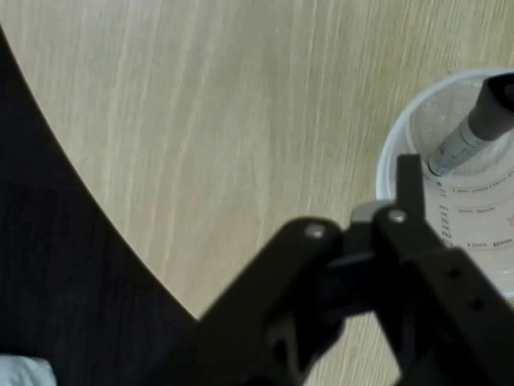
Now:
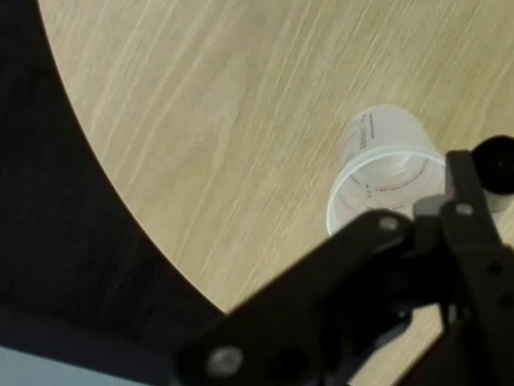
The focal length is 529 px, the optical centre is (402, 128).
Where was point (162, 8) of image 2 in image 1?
[147, 18]
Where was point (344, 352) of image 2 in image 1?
on the gripper
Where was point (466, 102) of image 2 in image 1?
out of view
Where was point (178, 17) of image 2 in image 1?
[168, 25]
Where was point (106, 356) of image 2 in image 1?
out of view
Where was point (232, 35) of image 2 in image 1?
[237, 30]
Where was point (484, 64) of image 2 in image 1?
out of view
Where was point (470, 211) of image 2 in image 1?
on the gripper
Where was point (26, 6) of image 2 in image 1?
hidden
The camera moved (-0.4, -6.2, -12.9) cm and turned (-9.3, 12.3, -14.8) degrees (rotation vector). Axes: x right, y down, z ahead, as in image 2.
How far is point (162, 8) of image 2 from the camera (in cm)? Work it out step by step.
In image 1: (147, 18)
Lens distortion: small
Corrected for the turn = (147, 18) rotated by (9.3, -12.3, 14.8) degrees = (25, -191)
Disparity in y = -191 - 8 = -199 px
Pixels from centre = -191 - 128 = -319 px
Depth = (focal length * move down - pixels from centre * move ahead) / disparity = (529 * (-6.2) - (-319) * (-12.9)) / (-199) = (-3279.8 - 4115.1) / (-199) = -7394.9 / (-199) = 37.2 cm
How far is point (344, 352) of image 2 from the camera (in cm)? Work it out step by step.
In image 1: it moves with the camera, so can't triangulate
Estimated depth ~ 10.3 cm
